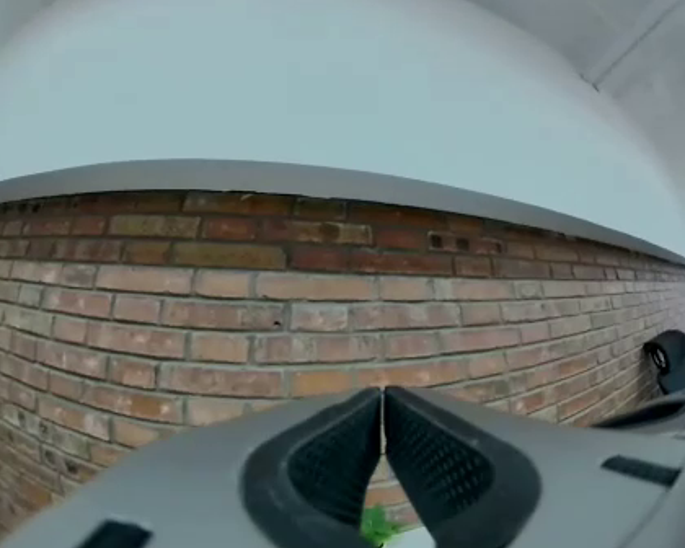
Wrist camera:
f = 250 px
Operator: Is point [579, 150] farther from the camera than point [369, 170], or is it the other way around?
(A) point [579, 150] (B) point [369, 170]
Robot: (A) point [579, 150]
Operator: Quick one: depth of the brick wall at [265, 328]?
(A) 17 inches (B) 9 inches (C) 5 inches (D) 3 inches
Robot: (A) 17 inches
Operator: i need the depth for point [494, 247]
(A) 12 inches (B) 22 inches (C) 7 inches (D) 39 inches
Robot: (B) 22 inches
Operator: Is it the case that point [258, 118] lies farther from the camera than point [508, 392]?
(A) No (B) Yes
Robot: (A) No
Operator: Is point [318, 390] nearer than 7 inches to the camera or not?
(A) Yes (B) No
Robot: (B) No
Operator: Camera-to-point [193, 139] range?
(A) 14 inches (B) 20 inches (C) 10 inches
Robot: (A) 14 inches
